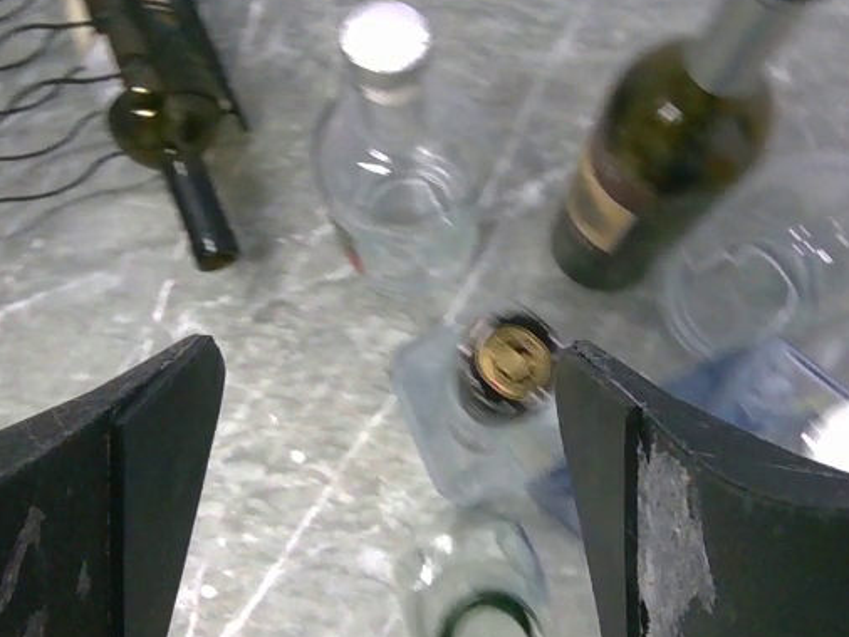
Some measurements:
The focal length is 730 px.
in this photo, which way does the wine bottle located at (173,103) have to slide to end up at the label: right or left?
right
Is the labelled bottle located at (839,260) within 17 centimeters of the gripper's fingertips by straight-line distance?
no
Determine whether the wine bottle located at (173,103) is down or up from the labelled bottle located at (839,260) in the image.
up
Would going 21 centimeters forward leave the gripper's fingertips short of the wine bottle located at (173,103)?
yes
